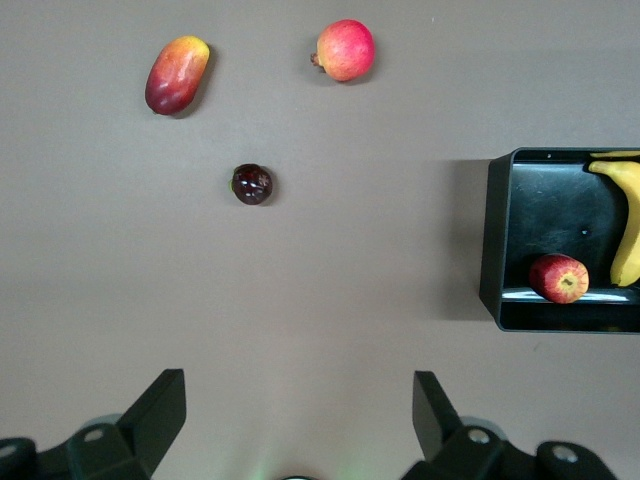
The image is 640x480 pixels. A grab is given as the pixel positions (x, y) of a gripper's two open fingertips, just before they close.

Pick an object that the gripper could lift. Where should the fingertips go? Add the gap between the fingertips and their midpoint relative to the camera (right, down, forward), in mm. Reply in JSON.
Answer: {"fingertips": [[252, 157], [256, 209]], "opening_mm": 79, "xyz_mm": [-104, -91, 588]}

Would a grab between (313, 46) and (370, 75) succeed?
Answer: Yes

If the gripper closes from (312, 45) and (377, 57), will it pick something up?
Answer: Yes

